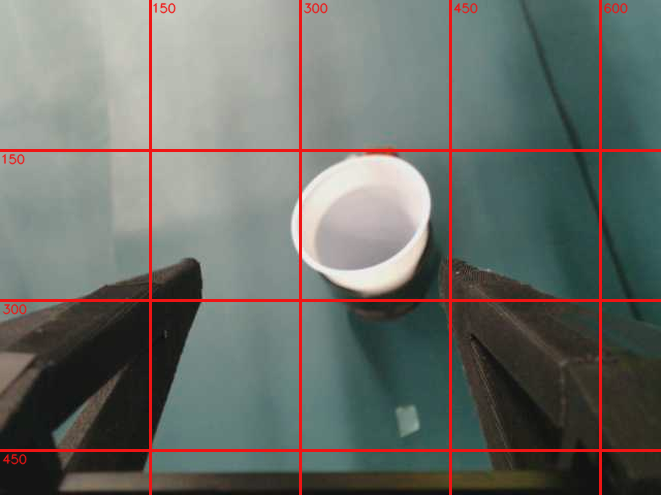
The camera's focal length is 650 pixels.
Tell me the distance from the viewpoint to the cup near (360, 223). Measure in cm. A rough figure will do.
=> Roughly 40 cm from the viewpoint.
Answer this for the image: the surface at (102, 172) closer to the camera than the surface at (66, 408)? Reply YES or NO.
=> NO
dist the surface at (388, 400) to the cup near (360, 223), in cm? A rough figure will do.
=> About 11 cm apart.
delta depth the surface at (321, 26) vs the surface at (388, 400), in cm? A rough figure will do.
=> 11 cm more distance.
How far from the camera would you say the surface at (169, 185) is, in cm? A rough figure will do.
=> 50 cm, roughly.
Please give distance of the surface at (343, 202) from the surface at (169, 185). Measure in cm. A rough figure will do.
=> They're about 18 cm apart.
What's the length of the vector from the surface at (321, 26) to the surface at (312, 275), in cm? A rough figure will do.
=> Around 22 cm, point to point.
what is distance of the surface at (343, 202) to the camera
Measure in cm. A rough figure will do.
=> The depth is 39 cm.
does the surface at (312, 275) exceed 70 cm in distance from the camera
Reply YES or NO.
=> NO
